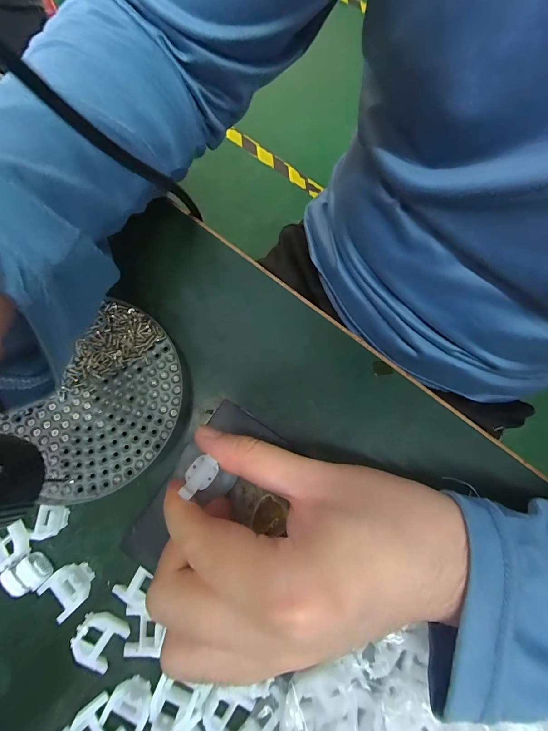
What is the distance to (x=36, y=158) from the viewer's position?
121mm

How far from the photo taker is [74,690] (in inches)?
6.66

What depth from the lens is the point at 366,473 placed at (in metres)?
0.146

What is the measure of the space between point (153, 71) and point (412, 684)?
0.356m

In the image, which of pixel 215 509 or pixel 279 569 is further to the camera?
pixel 215 509

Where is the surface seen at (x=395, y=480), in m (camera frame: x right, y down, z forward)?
(0.053, 0.050, 0.146)

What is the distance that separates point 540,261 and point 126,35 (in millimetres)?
272

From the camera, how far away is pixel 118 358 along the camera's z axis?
0.650 ft

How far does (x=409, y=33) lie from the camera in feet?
0.568

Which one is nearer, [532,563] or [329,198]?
[532,563]

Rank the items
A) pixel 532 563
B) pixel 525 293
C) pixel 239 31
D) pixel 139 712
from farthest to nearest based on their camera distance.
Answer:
pixel 525 293 → pixel 239 31 → pixel 139 712 → pixel 532 563

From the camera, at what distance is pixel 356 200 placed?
31.3 centimetres

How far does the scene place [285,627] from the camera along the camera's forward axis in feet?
0.304

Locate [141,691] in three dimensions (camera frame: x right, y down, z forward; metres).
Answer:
(-0.067, 0.164, 0.168)

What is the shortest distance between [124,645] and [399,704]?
13.8 cm

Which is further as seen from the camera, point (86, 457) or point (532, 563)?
point (86, 457)

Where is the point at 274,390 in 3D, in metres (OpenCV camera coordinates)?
(0.000, 0.016, 0.216)

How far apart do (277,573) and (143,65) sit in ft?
0.828

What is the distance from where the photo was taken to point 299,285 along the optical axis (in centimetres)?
41.0

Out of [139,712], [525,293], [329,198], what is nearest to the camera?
[139,712]

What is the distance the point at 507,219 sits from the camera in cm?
20.7

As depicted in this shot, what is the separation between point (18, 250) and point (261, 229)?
133.0 cm

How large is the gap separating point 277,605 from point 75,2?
0.294 meters
